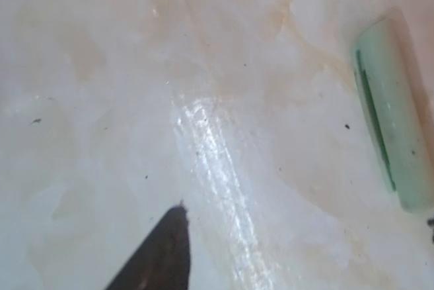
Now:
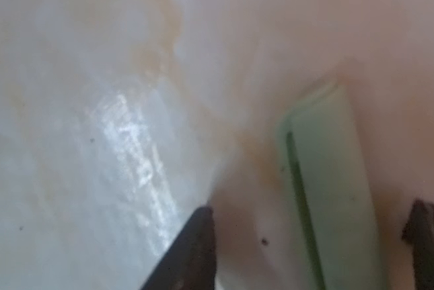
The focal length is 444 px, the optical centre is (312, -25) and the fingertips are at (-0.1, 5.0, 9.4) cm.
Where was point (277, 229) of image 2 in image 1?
[354, 115]
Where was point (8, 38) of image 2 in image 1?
[200, 7]
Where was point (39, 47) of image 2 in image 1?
[216, 11]
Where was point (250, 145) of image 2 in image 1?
[336, 65]
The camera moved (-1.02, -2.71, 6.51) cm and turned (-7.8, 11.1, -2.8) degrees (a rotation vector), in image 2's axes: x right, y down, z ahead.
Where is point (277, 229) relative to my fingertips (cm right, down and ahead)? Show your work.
In image 1: (354, 115)
Lens distortion: small
Corrected for the turn = (354, 115) rotated by (7.8, -11.1, 2.8) degrees = (262, 51)
Disparity in y = 51 - 229 = -178 px
Pixels from centre = 51 - (-25) = 76 px
Depth = (focal length · move down - pixels from centre · move ahead) / disparity = (444 · (-2.71) - 76 · 6.51) / (-178) = (-1203.24 - 494.76) / (-178) = -1698 / (-178) = 9.5 cm
Right of the camera ≈ -0.8 cm
Down from the camera ≈ 5.1 cm
From the fingertips = (right, down, depth) - fingertips = (-0.8, 5.1, 9.5) - (-0.1, 5.0, 9.4) = (-0.7, 0.1, 0.1) cm
Between the fingers? yes
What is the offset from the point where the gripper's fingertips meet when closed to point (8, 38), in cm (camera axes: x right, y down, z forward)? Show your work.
In image 1: (200, 7)
Lens distortion: small
Corrected for the turn = (200, 7) rotated by (7.8, -11.1, 2.8) degrees = (102, -62)
Disparity in y = -62 - 38 = -100 px
Pixels from centre = -62 - (-25) = -37 px
Depth = (focal length · move down - pixels from centre · move ahead) / disparity = (444 · (-2.71) - (-37) · 6.51) / (-100) = (-1203.24 - (-240.87)) / (-100) = -962.37 / (-100) = 9.6 cm
Right of the camera = (x - centre x) · depth / focal length = (8 - 312) · 9.6 / 444 = -6.6 cm
Down from the camera = (y - centre y) · depth / focal length = (38 - (-25)) · 9.6 / 444 = 1.4 cm
From the fingertips = (right, down, depth) - fingertips = (-6.6, 1.4, 9.6) - (-0.1, 5.0, 9.4) = (-6.5, -3.6, 0.2) cm
Between the fingers? no
